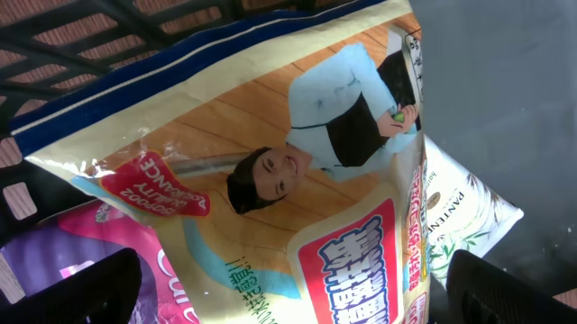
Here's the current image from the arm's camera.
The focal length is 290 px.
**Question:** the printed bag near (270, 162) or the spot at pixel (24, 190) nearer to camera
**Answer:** The printed bag near (270, 162), it seems.

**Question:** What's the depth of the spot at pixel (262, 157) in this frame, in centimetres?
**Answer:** Estimated at 8.7 centimetres.

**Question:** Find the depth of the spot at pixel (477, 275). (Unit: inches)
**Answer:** I'd estimate 3.1 inches.

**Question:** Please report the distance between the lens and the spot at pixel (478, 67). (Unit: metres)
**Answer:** Maybe 0.190 metres.

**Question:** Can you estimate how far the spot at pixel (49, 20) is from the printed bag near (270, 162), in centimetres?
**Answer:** Straight line: 8.4 centimetres.

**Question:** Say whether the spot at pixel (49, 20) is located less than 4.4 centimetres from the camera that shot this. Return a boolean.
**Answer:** false

